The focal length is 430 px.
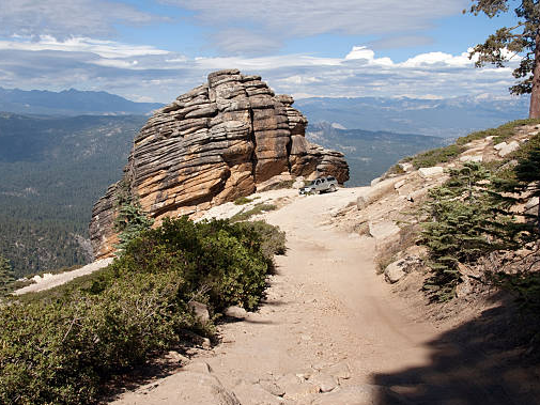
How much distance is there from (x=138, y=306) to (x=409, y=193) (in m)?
20.5

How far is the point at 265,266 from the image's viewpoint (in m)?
13.8

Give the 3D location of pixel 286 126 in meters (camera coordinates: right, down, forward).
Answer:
(1.64, -7.85, 44.94)

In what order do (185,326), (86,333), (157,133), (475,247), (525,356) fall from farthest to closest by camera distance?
(157,133), (475,247), (185,326), (525,356), (86,333)

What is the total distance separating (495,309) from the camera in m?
9.51

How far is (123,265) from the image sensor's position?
34.3 ft

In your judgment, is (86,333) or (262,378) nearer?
(86,333)

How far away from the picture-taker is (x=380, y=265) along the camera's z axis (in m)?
16.8

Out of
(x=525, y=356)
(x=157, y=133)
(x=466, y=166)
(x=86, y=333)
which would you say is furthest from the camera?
(x=157, y=133)

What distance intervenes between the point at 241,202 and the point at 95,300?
33379 millimetres

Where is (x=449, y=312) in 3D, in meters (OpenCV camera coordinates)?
(4.41, 2.71, 10.75)

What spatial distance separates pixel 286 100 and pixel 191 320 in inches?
1639

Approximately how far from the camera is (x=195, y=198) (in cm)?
4112

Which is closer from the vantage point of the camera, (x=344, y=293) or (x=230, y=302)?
(x=230, y=302)

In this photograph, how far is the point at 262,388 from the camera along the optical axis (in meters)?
7.14

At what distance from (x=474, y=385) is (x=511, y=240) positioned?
2.47 metres

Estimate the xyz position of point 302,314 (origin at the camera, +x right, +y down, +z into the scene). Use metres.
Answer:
(0.90, 3.17, 12.31)

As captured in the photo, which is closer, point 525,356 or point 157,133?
point 525,356

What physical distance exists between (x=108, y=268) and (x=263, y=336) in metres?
4.32

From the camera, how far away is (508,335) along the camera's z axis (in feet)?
27.2

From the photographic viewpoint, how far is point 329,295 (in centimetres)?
1443

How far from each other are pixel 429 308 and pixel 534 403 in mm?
5692

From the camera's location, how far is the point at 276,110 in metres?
44.8
